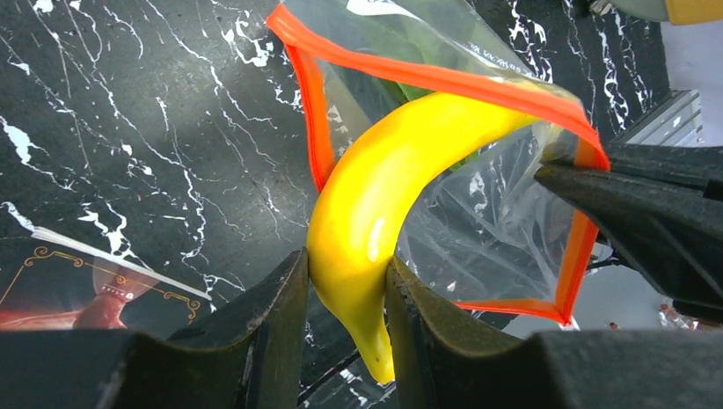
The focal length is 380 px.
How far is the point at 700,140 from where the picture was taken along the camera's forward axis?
0.65m

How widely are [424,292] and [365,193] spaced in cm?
4.1

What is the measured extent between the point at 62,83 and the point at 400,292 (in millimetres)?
305

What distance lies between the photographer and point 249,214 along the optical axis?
0.35m

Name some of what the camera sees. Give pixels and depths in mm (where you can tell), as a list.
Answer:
- banana (382, 188): 134 mm
- zipper (425, 78): 112 mm
- bag (486, 231)

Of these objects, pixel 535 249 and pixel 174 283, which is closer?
pixel 535 249

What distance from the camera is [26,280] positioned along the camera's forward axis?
10.70 inches

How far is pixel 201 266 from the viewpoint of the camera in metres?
0.34

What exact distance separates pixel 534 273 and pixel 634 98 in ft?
1.68

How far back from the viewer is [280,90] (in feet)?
1.12

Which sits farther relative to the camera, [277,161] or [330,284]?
[277,161]

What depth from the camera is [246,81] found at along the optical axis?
0.33 metres

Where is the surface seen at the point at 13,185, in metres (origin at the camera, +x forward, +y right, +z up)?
(0.272, -0.258, 0.014)

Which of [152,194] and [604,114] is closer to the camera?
[152,194]

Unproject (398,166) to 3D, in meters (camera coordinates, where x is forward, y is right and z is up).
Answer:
(0.135, 0.013, 0.013)

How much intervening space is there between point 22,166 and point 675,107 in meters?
0.82

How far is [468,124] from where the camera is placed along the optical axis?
0.14 m

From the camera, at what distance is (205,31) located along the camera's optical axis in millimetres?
306
